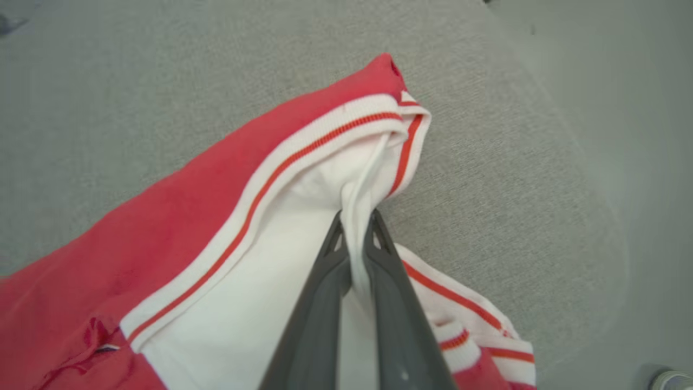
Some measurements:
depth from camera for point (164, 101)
I'd estimate 196 millimetres.
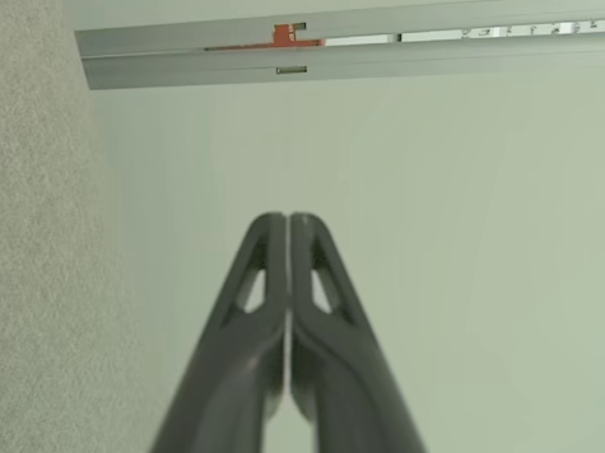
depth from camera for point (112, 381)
I'd estimate 393 millimetres.
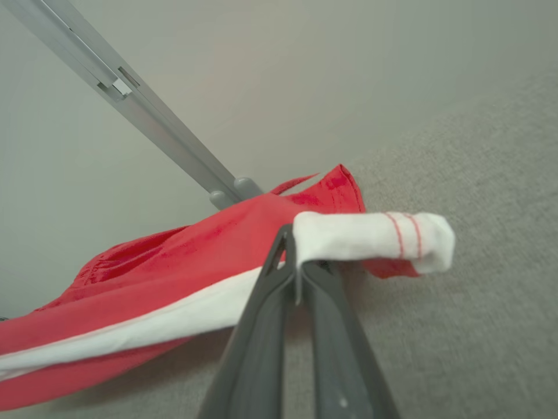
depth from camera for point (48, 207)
I'd estimate 632 millimetres.
